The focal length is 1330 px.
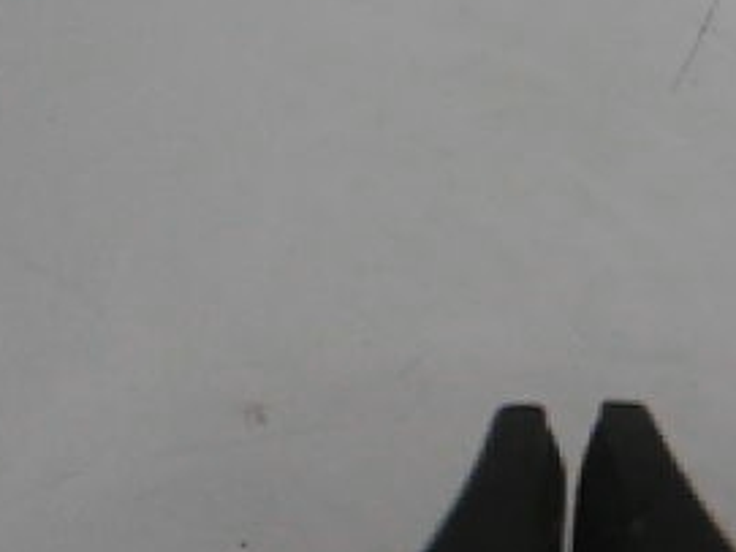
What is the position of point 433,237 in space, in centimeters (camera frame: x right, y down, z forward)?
(0.9, -0.5, 19.9)

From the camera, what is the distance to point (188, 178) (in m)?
0.209

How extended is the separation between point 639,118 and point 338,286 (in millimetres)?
51

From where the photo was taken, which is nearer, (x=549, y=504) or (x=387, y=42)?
(x=549, y=504)

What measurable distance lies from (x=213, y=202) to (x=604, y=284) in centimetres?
6.1

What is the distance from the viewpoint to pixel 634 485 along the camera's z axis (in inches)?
3.83

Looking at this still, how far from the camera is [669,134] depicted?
0.638ft

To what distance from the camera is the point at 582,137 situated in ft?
0.647

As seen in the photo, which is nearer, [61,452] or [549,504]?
[549,504]

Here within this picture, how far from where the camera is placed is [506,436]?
105mm

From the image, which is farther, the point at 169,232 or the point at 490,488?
the point at 169,232

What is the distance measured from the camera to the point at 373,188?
20.3 cm

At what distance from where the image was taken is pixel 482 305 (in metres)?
0.194

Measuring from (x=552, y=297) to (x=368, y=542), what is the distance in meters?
0.041

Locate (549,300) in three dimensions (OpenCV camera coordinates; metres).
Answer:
(0.026, 0.004, 0.192)

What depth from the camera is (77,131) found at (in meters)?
0.215

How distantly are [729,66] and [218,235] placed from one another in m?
0.081

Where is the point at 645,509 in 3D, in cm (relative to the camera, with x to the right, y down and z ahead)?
(1.9, 1.6, 9.4)

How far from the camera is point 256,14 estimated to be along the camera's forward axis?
0.214 metres
